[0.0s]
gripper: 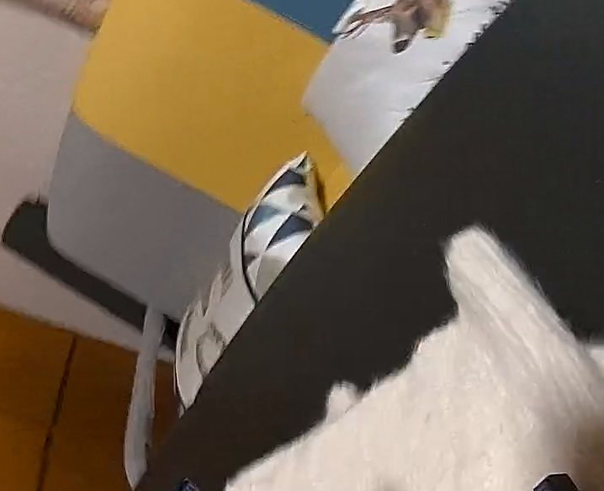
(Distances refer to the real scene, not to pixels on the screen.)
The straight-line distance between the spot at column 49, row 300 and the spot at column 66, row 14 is 925 mm.
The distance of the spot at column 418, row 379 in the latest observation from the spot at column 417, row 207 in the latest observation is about 97 mm.
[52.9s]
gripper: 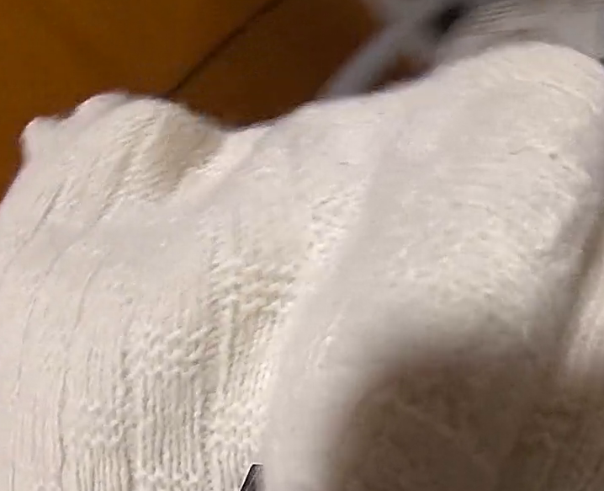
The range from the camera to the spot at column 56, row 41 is 1083 mm.
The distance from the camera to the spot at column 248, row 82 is 1361 mm.
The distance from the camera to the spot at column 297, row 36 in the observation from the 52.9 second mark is 1438 mm.
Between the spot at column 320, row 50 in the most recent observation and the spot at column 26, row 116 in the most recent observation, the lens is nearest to the spot at column 26, row 116 in the most recent observation.
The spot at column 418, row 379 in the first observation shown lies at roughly 204 mm from the camera.
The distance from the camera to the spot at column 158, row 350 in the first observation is 1198 mm.
